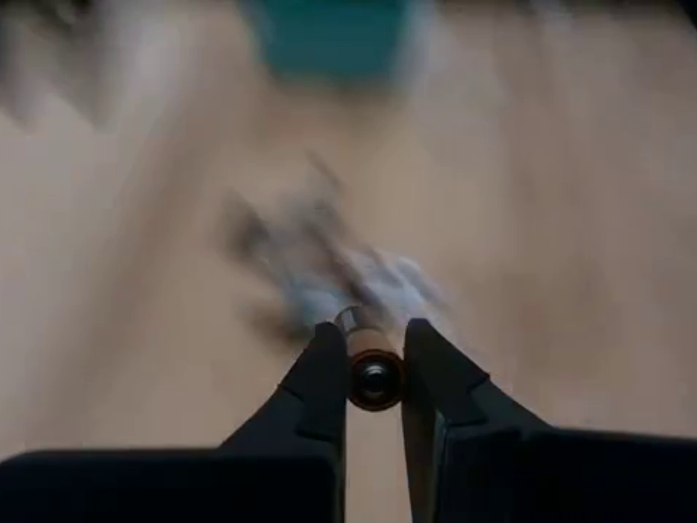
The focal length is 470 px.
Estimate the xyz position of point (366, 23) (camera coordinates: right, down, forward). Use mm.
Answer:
(15, -206, 411)

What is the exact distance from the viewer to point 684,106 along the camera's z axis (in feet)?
1.453

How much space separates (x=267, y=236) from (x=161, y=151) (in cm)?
13.4

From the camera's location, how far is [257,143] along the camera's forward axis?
39.6 cm

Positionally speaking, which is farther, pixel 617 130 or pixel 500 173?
pixel 617 130

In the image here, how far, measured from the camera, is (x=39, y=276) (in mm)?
307

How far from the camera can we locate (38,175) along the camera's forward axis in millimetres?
366

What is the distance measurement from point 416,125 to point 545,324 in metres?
0.204

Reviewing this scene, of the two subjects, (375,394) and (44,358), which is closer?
(375,394)

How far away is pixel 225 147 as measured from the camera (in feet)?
1.286

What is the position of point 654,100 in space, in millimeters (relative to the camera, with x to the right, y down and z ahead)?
(273, -144, 446)

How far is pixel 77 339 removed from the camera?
0.281 metres

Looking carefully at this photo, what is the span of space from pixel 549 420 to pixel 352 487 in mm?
115

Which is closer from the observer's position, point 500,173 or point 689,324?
point 689,324

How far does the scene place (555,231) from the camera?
350mm

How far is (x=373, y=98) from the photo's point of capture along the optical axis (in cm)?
43.7

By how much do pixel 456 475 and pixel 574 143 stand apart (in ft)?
1.356
